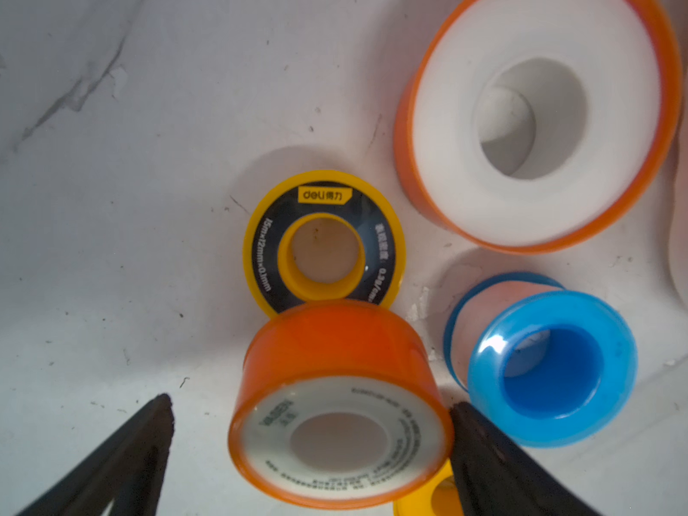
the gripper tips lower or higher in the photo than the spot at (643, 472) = Higher
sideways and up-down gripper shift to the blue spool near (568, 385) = 9 cm right, then 0 cm up
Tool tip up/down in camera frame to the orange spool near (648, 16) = Up
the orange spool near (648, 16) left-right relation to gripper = Right
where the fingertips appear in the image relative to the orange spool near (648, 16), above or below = Below
